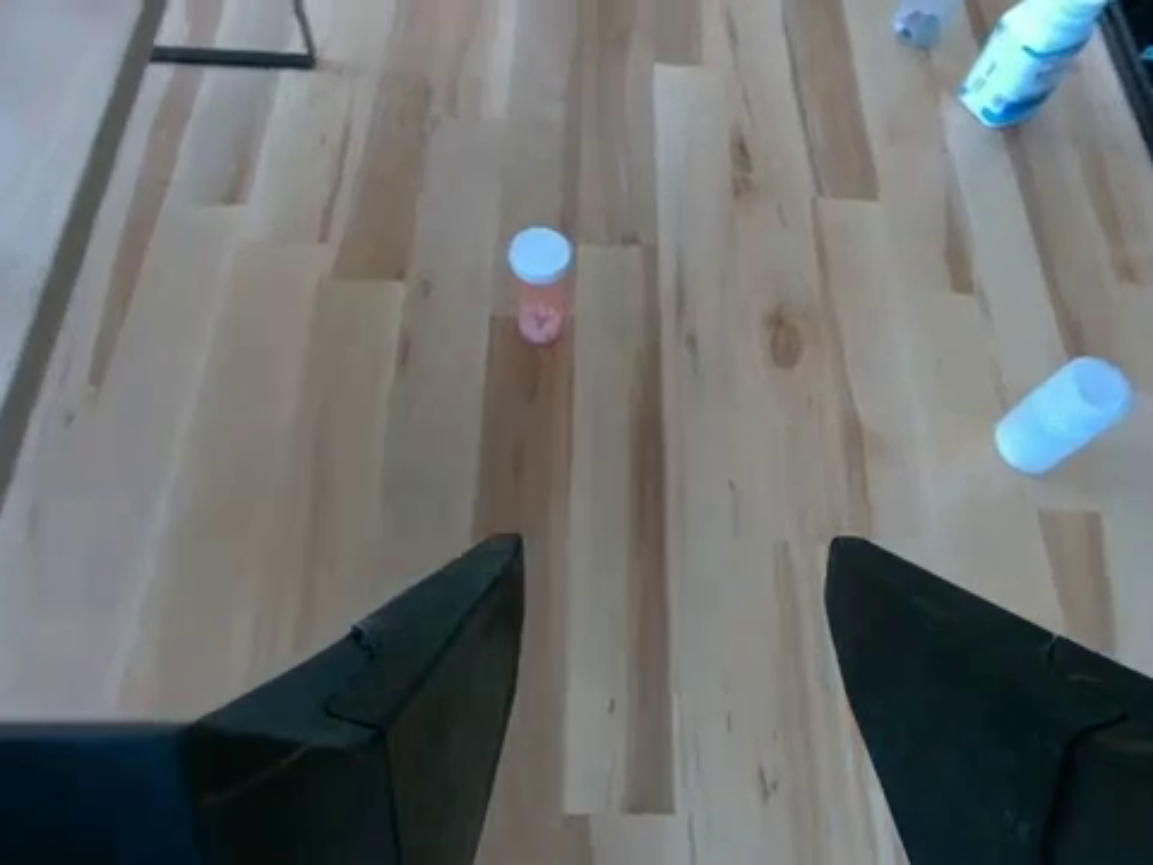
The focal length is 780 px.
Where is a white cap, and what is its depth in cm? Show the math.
Pixel: (536, 251)
Edge pixels: (508, 255), (570, 255)
Span in pixels = 570 - 508 = 62 px
Actual span ≈ 2.7 cm
Distance from the camera = focal length * actual span / span in pixels = 780 * 2.7 / 62 = 34.0 cm
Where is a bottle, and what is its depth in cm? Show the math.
Pixel: (1077, 404)
Edge pixels: (1007, 460), (1120, 370)
Span in pixels = sqrt((1120 - 1007)^2 + (460 - 370)^2) = 144 px
Actual span ≈ 6.6 cm
Distance from the camera = focal length * actual span / span in pixels = 780 * 6.6 / 144 = 35.8 cm
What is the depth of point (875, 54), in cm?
50.2
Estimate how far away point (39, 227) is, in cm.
22.2
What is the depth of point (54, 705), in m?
0.303
